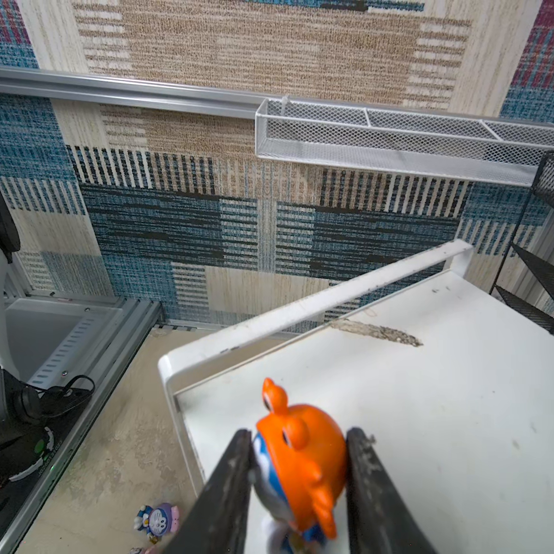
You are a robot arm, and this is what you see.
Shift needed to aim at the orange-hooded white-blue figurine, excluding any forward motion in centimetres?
Right by 0.1 centimeters and up by 1.7 centimeters.
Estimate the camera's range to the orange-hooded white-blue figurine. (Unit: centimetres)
7.7 centimeters.
